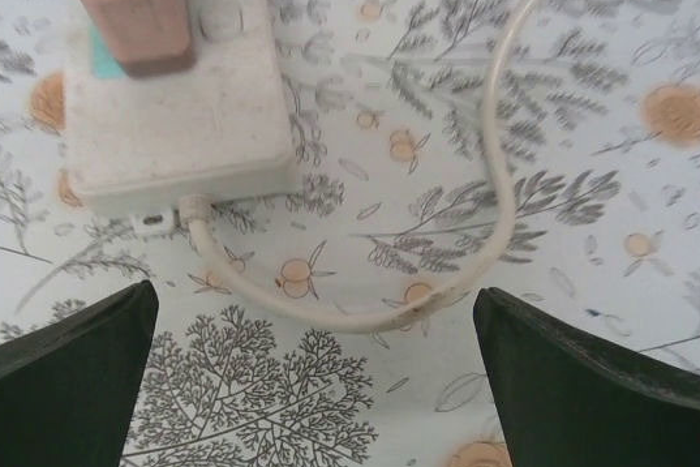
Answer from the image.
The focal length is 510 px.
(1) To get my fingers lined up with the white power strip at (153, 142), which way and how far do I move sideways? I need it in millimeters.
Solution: 56 mm left
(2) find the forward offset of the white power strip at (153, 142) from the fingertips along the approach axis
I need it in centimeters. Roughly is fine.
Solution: 6 cm
